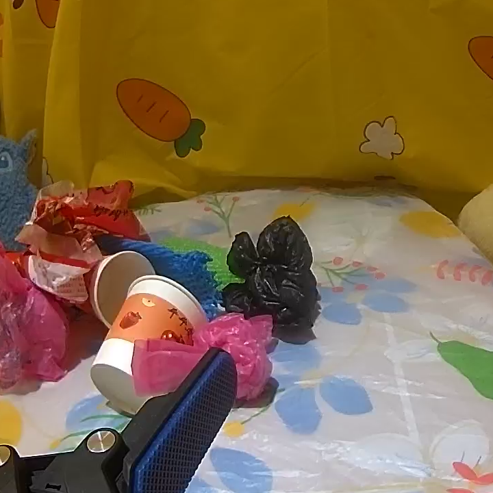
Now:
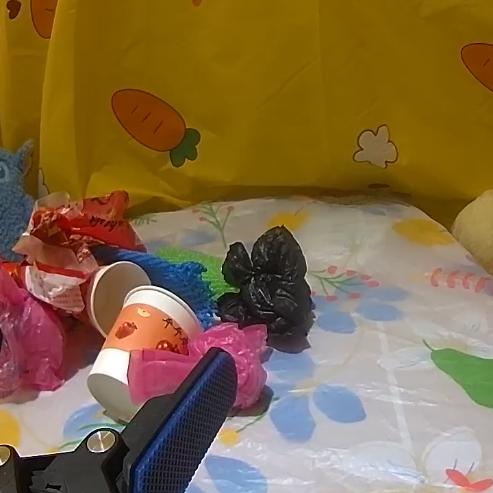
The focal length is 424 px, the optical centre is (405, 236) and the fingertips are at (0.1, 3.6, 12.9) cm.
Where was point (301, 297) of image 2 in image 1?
[307, 288]
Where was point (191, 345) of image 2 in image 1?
[196, 335]
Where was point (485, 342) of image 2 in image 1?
[492, 335]
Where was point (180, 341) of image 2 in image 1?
[185, 331]
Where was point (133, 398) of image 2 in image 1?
[138, 389]
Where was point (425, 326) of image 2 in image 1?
[432, 319]
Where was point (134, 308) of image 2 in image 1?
[138, 298]
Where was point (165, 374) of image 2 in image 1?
[171, 364]
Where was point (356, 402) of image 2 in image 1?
[363, 394]
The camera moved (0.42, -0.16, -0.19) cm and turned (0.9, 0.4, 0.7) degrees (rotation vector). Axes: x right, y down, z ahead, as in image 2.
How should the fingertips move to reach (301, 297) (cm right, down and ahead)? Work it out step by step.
Match in image 1: (307, 288)
Lens distortion: small
Corrected for the turn = (307, 288) rotated by (-0.9, -0.4, -0.7) degrees = (304, 296)
Shift in x = 304 - 301 = 3 px, too small to triangulate
Estimated depth: about 34.8 cm
Right of the camera: about -8.8 cm
Down from the camera: about 5.2 cm
Offset = (right, down, depth) - fingertips = (-8.8, 5.2, 34.8) - (0.1, 3.6, 12.9) = (-8.9, 1.6, 21.9) cm
Would the fingertips close on that exact spot? no
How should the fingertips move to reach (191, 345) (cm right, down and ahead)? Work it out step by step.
Match in image 1: (196, 335)
Lens distortion: too large to triangulate
Estimated depth: about 25.4 cm
Right of the camera: about -14.5 cm
Down from the camera: about 7.4 cm
Offset = (right, down, depth) - fingertips = (-14.5, 7.4, 25.4) - (0.1, 3.6, 12.9) = (-14.6, 3.8, 12.5) cm
Would the fingertips close on that exact spot? no
